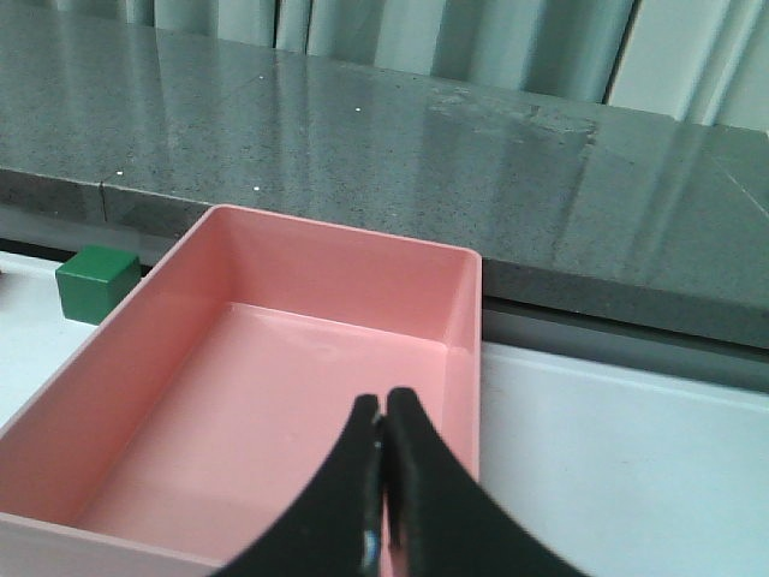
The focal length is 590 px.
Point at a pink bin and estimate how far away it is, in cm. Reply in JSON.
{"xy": [185, 426], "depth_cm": 43.2}
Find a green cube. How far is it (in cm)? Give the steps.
Position in the image: (100, 275)
Endpoints: (63, 311), (122, 251)
Span in pixels = √((122 − 63)² + (311 − 251)²) = 84 px
Physical span ≈ 7.1 cm
Depth = focal length × physical span ÷ span in pixels = 590 × 7.1 ÷ 84 = 49.9 cm
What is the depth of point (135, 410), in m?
0.418
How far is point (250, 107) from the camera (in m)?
0.782
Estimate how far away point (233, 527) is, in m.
0.371
